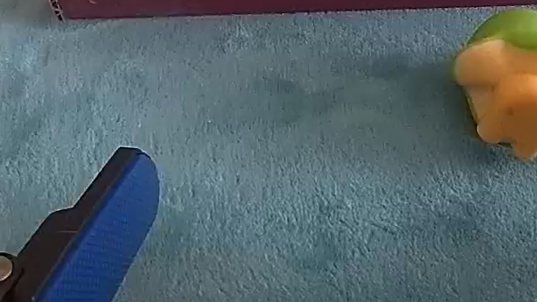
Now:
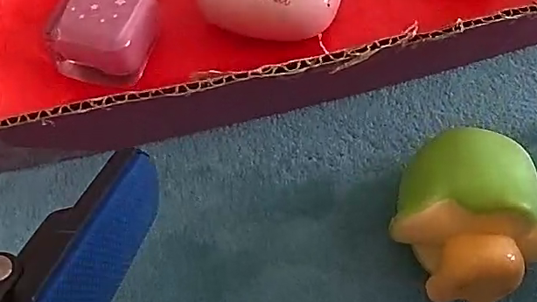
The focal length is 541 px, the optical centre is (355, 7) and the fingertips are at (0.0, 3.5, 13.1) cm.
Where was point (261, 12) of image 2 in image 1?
out of view
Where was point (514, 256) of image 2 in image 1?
out of view
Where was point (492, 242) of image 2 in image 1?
out of view
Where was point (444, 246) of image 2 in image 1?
[496, 87]
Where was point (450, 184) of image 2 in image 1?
[505, 31]
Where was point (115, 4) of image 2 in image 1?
out of view
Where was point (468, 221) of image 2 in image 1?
[518, 61]
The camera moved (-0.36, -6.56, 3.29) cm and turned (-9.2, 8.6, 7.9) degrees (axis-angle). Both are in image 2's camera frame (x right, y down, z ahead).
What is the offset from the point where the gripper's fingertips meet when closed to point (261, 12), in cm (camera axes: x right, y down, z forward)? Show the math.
In image 1: out of view, so can't triangulate
Depth by eye ≈ 17.4 cm
Right of the camera = (x − centre x) × depth ÷ focal length = (261 − 355) × 17.4 ÷ 541 = -3.0 cm
Down from the camera = (y − centre y) × depth ÷ focal length = (12 − 7) × 17.4 ÷ 541 = 0.2 cm
Offset = (right, down, depth) − fingertips = (-3.0, 0.2, 17.4) − (0.0, 3.5, 13.1) = (-3.0, -3.3, 4.3) cm
If I closed now, would that point be between the fingertips? no
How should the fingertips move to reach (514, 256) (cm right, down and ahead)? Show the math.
In image 1: out of view, so can't triangulate
Depth by eye ≈ 11.6 cm
Right of the camera ≈ 3.8 cm
Down from the camera ≈ 6.0 cm
Offset = (right, down, depth) − fingertips = (3.8, 6.0, 11.6) − (0.0, 3.5, 13.1) = (3.8, 2.5, -1.5) cm
If I closed now, would that point be between the fingertips? no
